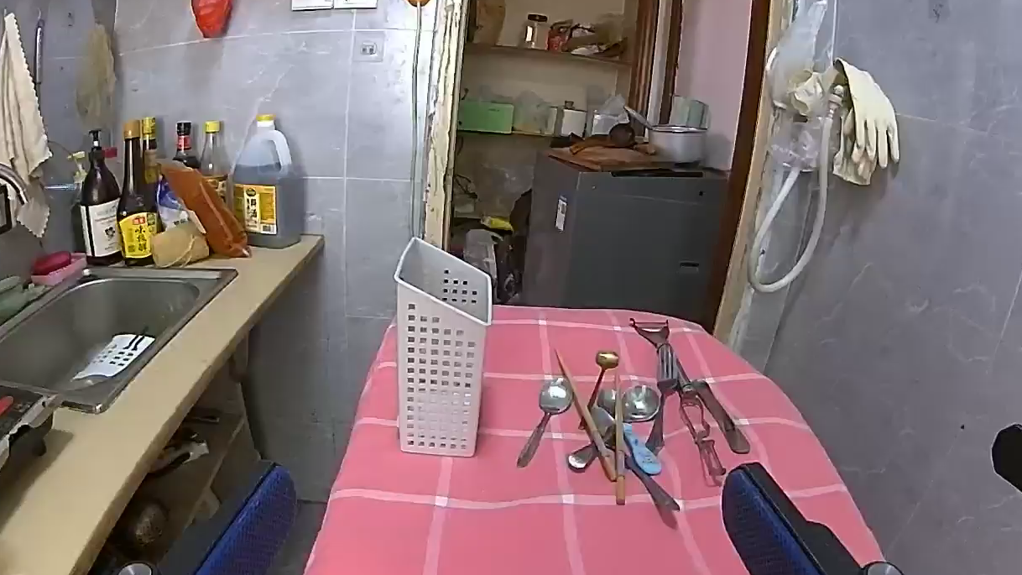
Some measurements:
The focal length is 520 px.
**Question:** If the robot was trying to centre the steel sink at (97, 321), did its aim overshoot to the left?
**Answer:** no

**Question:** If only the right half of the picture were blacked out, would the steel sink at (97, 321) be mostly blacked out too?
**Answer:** no

